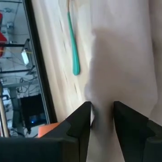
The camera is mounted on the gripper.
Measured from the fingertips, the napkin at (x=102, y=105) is 0.2 centimeters away.
